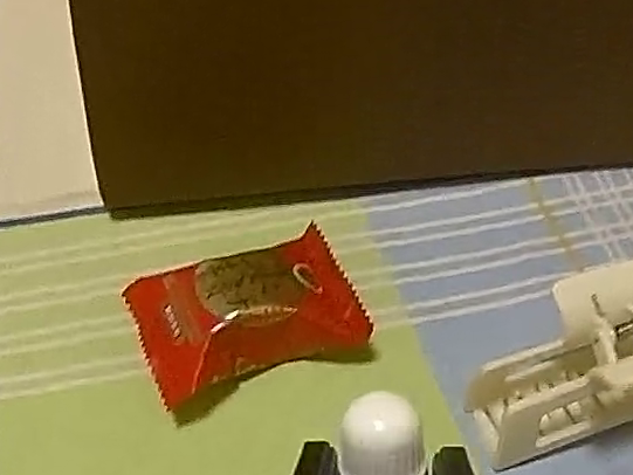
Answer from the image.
Input: Tell me how far into the scene the white plastic clip at (618, 366) sits, measured from the camera.
1. 12.1 cm
2. 24.4 cm
Output: 2
Input: Determine the length of the red snack packet at (215, 318).
1. 7.0 cm
2. 18.9 cm
3. 11.5 cm
Output: 1
Input: teleop here, will the red snack packet at (215, 318) fit between the pads at 7 cm open?
1. Yes
2. No
Output: 1
